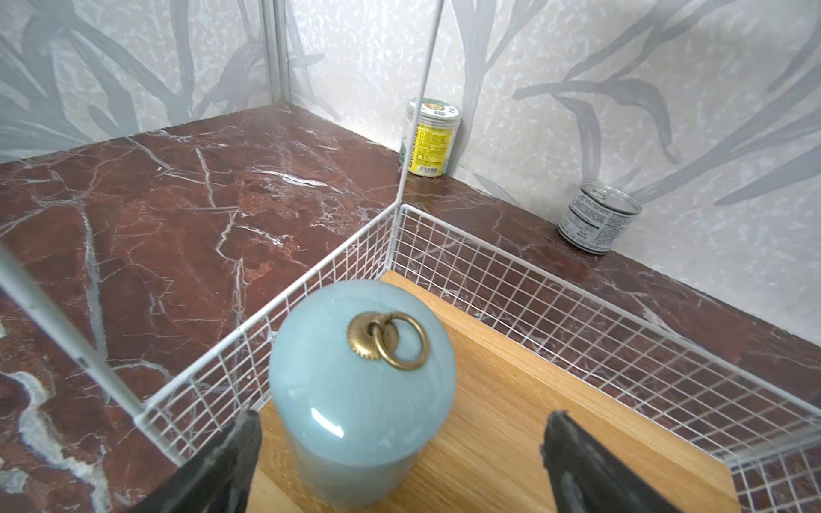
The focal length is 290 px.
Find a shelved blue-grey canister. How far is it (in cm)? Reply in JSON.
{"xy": [363, 366], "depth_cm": 11.4}
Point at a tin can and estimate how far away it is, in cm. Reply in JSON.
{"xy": [603, 209], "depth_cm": 35.5}
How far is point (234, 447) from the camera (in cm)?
8.0
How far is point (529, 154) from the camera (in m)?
0.43
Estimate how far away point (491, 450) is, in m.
0.19
